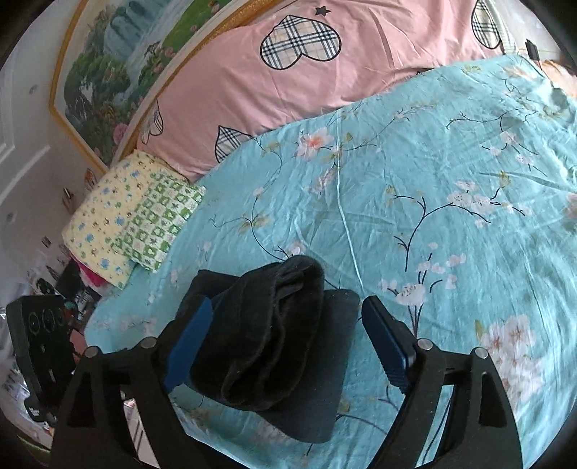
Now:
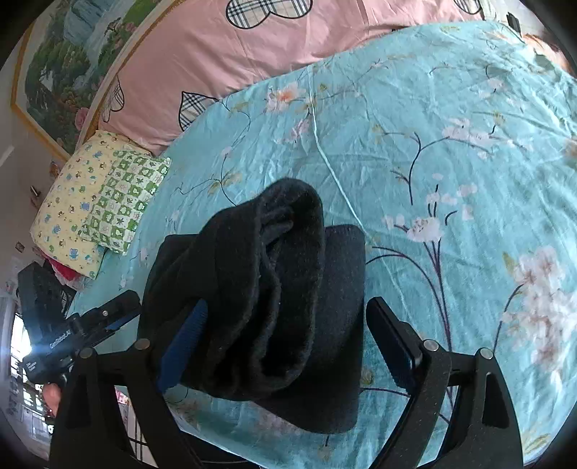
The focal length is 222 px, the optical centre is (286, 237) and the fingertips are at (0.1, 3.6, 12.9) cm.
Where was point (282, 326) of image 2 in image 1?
[283, 360]
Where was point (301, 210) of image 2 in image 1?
[309, 276]
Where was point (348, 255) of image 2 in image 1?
[340, 314]
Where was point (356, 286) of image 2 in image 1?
[342, 338]
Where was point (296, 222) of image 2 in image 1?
[304, 285]
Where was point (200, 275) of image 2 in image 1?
[228, 317]
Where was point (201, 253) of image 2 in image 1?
[230, 303]
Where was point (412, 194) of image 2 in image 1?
[407, 261]
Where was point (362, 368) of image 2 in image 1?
[342, 399]
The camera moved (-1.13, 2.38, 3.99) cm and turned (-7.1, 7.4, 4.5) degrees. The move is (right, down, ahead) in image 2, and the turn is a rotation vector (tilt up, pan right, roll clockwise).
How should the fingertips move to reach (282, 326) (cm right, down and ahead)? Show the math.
In image 1: (283, 360)
Lens distortion: too large to triangulate
Depth by eye ≈ 10.1 cm
Right of the camera ≈ -0.2 cm
Down from the camera ≈ 4.3 cm
From the fingertips = (right, down, depth) - fingertips = (-0.2, 4.3, 10.1) - (0.1, 3.6, 12.9) = (-0.3, 0.7, -2.8) cm
Between the fingers? maybe
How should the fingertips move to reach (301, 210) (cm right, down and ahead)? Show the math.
In image 1: (309, 276)
Lens distortion: small
With the camera's turn undone = (309, 276) rotated by (7.1, -7.4, -4.5) degrees = (282, 247)
Disparity in y = 247 - 210 = 37 px
Pixels from centre = 247 - 237 = 10 px
Depth = (focal length · move down - pixels from centre · move ahead) / disparity = (222 · 2.38 - 10 · 3.99) / 37 = (528.36 - 39.9) / 37 = 488.46 / 37 = 13.2 cm
Right of the camera = (x - centre x) · depth / focal length = (301 - 286) · 13.2 / 222 = 0.9 cm
Down from the camera = (y - centre y) · depth / focal length = (210 - 237) · 13.2 / 222 = -1.6 cm
From the fingertips = (right, down, depth) - fingertips = (0.9, -1.6, 13.2) - (0.1, 3.6, 12.9) = (0.8, -5.2, 0.3) cm
Between the fingers? no
